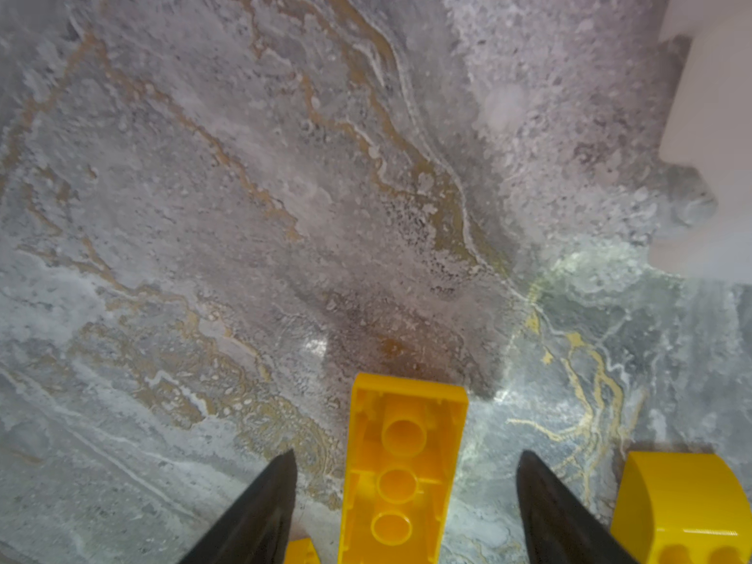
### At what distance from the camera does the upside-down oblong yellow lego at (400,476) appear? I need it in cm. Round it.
10 cm

